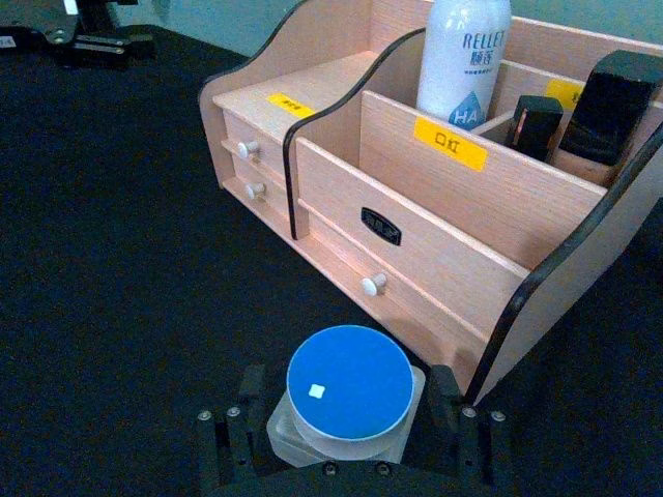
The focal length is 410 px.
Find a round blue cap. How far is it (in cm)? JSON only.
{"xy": [350, 387], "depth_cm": 16.7}
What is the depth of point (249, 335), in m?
0.257
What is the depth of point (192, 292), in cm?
28.4
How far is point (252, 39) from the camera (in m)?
0.623
